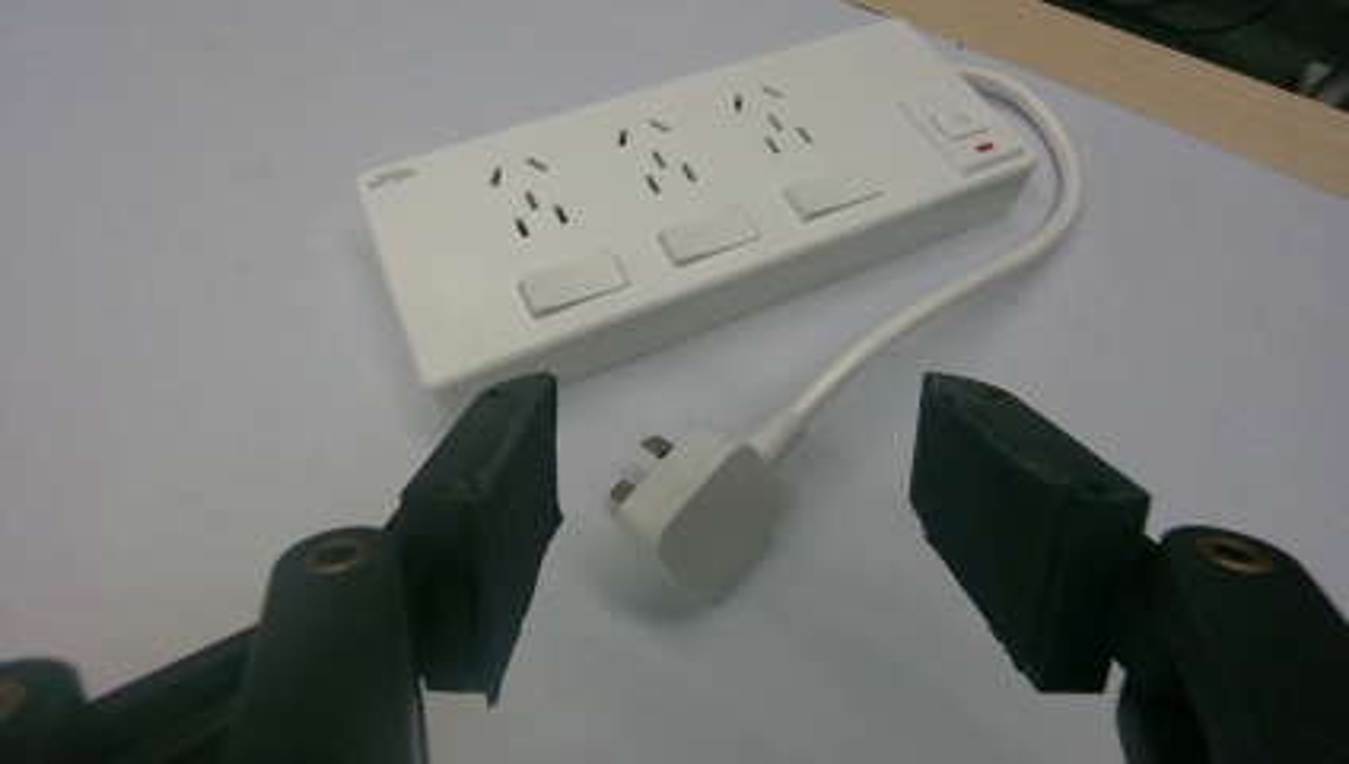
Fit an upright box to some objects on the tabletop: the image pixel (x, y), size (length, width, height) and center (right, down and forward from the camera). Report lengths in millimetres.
- white power strip: [580, 243]; [209, 89, 27]; [11, -62, 235] mm

